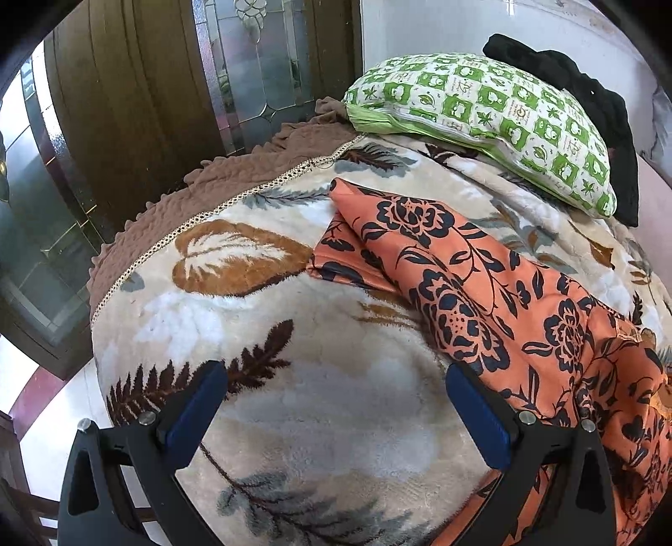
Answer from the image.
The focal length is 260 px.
**When you look at this picture and think about how far things are from the camera, which would you say is nearer, the spot at (337,363) or the spot at (204,248)?**
The spot at (337,363).

**From where this photo was taken, how far away is the spot at (253,300)?**
21.2 centimetres.

**From the camera, how far is the spot at (486,208)?**
27.9 centimetres.

**Taking depth into account, what's the distance between the spot at (253,300) and the spot at (464,478)?**
21.4 centimetres.

